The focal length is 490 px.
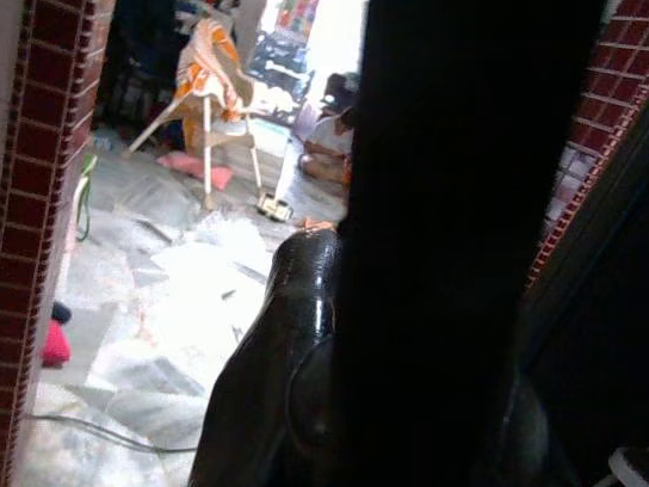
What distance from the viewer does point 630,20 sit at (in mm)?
914

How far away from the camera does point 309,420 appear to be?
0.07 meters

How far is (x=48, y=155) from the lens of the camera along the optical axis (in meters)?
0.65

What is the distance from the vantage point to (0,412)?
820mm

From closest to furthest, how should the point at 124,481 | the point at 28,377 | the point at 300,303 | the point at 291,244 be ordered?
1. the point at 300,303
2. the point at 291,244
3. the point at 28,377
4. the point at 124,481

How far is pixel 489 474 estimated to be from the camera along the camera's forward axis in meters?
0.06

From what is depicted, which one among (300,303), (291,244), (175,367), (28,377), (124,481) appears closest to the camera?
(300,303)

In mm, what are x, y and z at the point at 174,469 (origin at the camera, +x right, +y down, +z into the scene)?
(-339, 510, 1093)

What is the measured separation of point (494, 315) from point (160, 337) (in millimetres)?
1518

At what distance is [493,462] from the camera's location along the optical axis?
63 mm

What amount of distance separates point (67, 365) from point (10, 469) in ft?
1.21

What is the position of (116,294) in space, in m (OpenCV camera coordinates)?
(-0.670, 0.162, 1.560)

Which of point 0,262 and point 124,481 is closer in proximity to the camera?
point 0,262

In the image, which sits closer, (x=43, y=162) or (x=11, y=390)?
(x=43, y=162)

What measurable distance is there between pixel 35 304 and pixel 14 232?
0.12m

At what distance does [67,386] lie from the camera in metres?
1.18

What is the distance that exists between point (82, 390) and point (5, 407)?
384 millimetres

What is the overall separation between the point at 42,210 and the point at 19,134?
4.18 inches

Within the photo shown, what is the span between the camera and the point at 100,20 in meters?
0.62

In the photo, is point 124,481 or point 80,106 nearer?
point 80,106

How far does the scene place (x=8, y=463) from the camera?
87.9 cm

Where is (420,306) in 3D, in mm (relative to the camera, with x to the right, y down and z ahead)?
(12, 8, 61)

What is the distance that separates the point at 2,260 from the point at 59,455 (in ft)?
1.78
